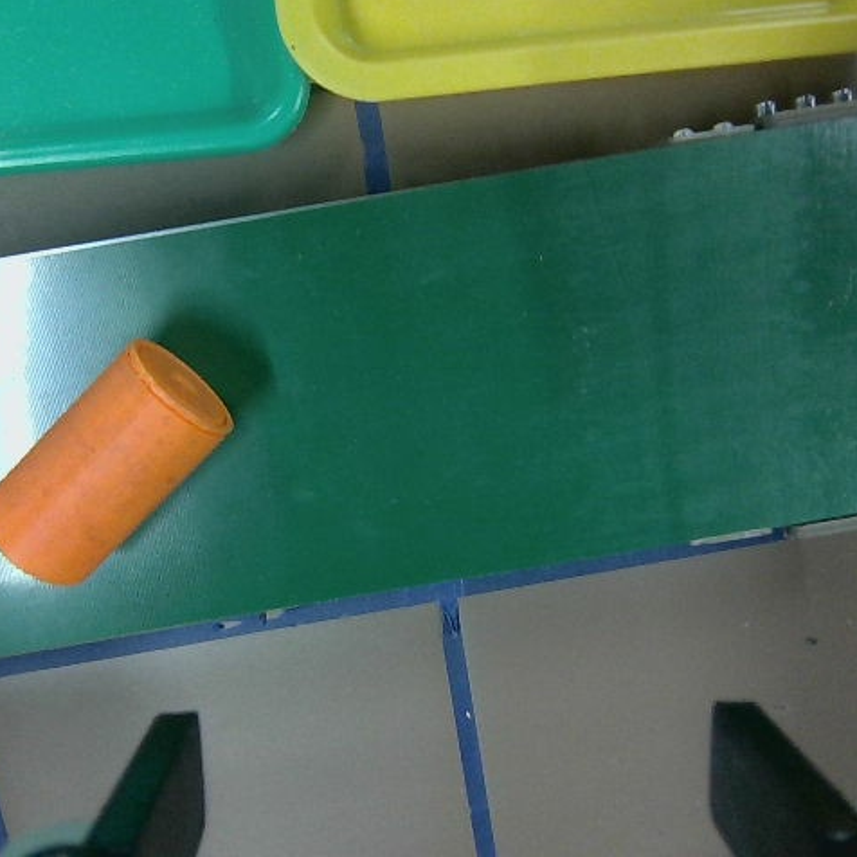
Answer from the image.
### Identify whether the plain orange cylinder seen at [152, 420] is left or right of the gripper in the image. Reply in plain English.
Relative to my fingers, the plain orange cylinder seen at [152, 420] is on my left.

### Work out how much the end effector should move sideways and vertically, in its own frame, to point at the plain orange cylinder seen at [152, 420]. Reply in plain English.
In the gripper's own frame, pointing the fingers straight at the plain orange cylinder seen at [152, 420] calls for a shift of 3.6 inches to the left and 1.8 inches up.

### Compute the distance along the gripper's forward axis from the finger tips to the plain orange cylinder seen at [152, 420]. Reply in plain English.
Along the gripper's pointing direction, the plain orange cylinder seen at [152, 420] lies ahead of the fingertips by 4.9 inches.

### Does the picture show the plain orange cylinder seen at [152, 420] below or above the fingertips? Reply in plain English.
In the picture, the plain orange cylinder seen at [152, 420] is above the fingertips.

